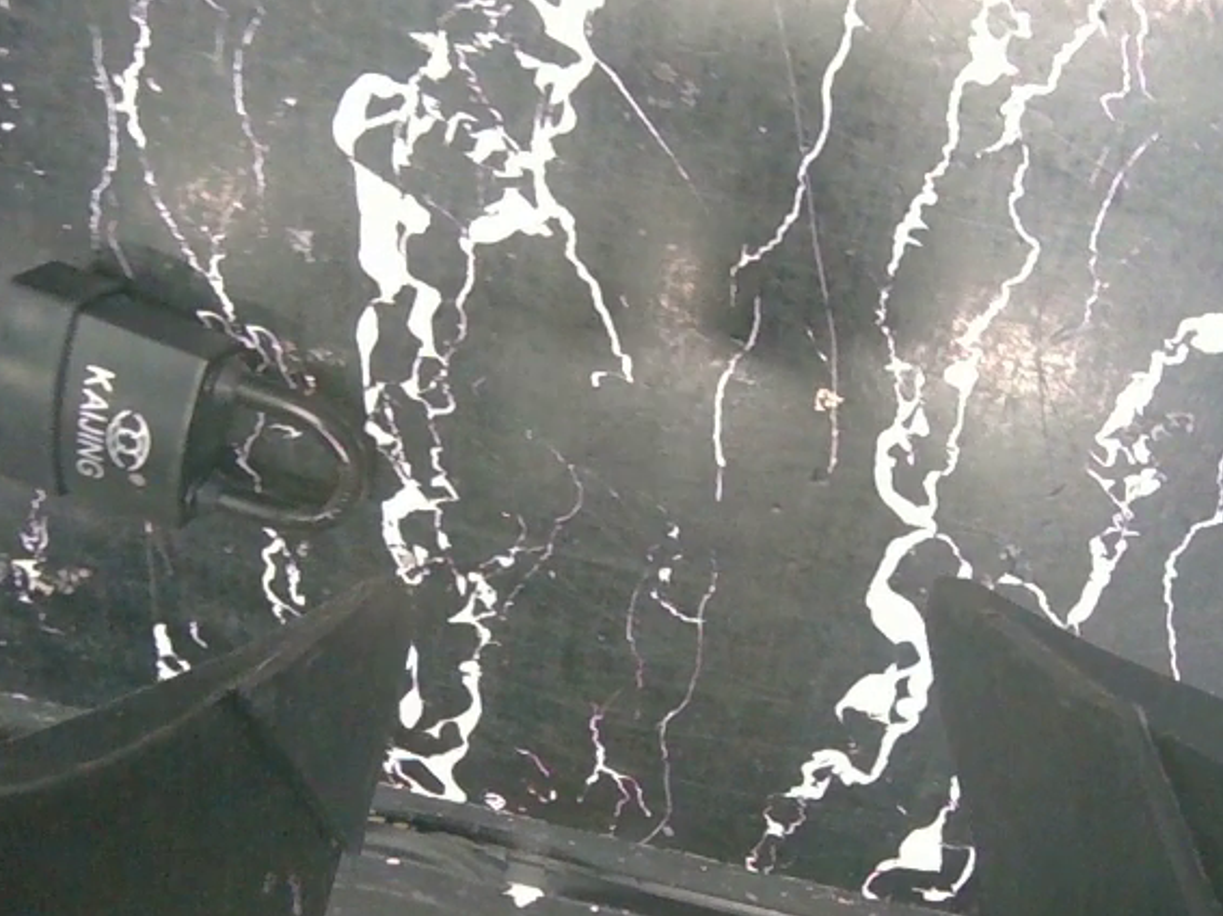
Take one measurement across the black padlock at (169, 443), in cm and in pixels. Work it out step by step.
True span ≈ 5.3 cm
Opposite edges: (148, 519), (204, 326)
Apparent span = sqrt((204 - 148)^2 + (519 - 326)^2) = 201 px
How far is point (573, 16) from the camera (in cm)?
19.8
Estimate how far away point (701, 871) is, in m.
0.308
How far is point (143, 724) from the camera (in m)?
0.087
